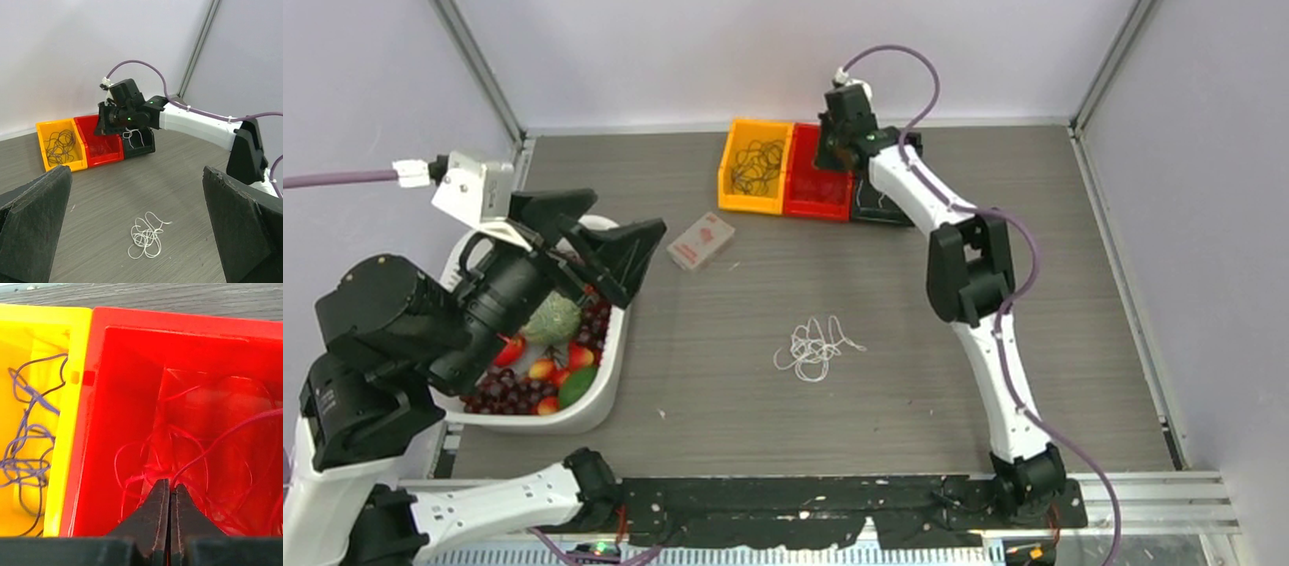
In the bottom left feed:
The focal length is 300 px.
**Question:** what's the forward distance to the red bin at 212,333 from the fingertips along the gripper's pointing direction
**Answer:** Approx. 1.5 inches.

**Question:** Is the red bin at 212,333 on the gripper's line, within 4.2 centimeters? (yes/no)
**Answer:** No.

